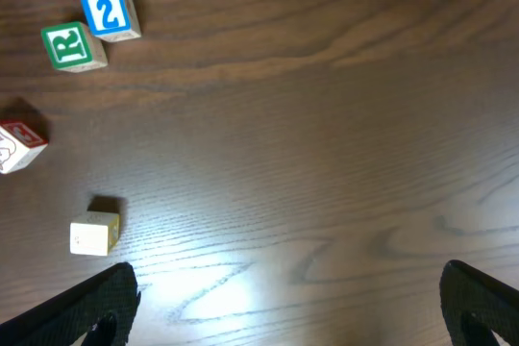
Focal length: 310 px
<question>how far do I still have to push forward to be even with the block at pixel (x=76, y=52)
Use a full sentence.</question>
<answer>Ignoring sideways offset, the block at pixel (x=76, y=52) is ahead of the fingertips along the tool axis by 18.0 cm.</answer>
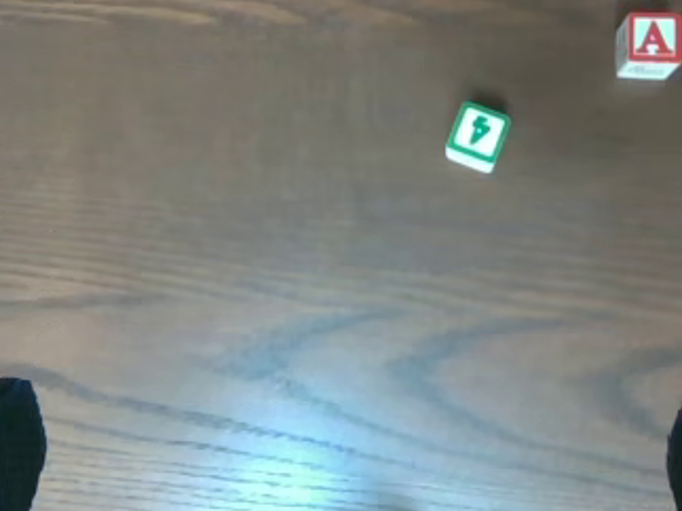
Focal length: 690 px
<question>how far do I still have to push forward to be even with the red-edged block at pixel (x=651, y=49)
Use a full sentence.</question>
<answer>Ignoring sideways offset, the red-edged block at pixel (x=651, y=49) is ahead of the fingertips along the tool axis by 30.7 cm.</answer>
